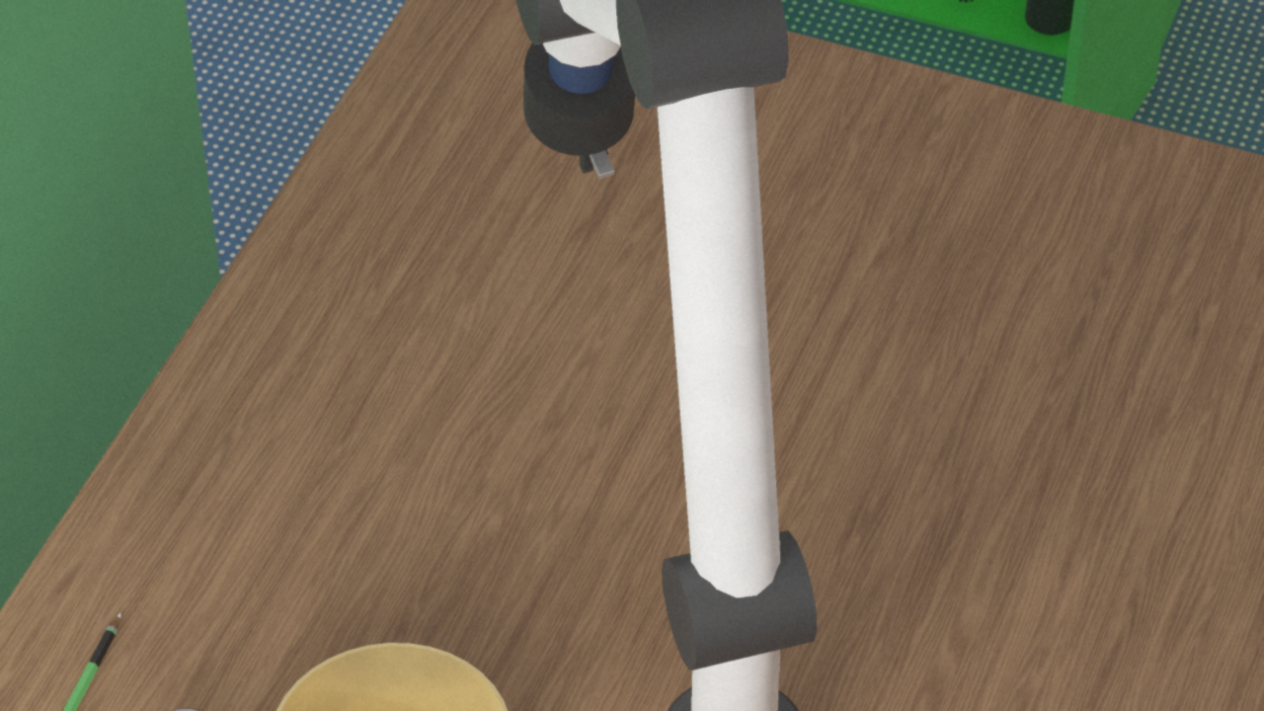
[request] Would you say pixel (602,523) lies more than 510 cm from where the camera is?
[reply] no
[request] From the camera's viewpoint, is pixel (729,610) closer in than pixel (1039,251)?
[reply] yes
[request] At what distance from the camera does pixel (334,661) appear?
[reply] about 242 cm
